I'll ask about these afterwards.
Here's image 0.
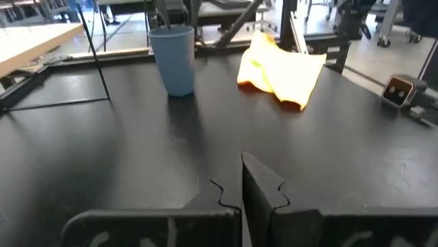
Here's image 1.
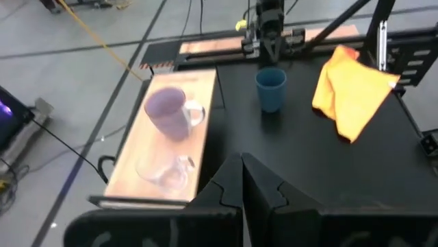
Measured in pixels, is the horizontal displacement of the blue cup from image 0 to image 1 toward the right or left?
right

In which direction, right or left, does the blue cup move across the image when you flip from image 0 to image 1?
right

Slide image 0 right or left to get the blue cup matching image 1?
right

